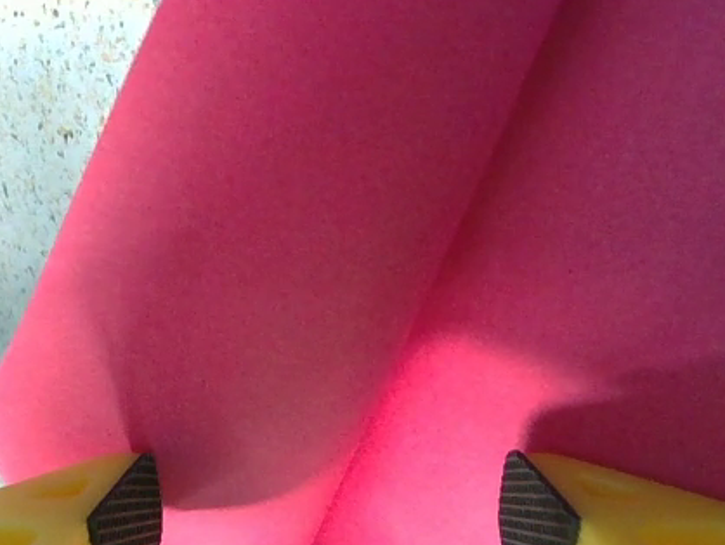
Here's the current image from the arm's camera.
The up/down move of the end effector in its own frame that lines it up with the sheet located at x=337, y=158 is 0.045 metres up.
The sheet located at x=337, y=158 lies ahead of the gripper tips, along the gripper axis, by 0.006 metres.
